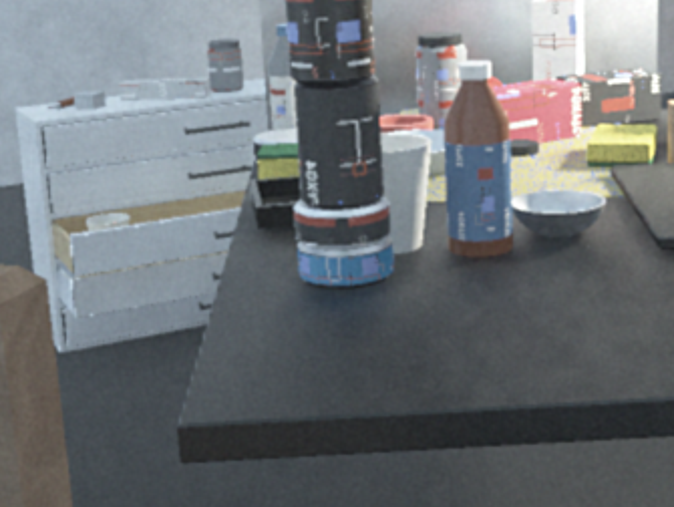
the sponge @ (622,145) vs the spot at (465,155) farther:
sponge @ (622,145)
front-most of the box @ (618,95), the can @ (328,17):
can
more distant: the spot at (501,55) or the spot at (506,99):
spot at (501,55)
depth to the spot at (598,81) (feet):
5.8
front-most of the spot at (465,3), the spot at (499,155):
spot at (499,155)
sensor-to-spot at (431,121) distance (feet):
5.8
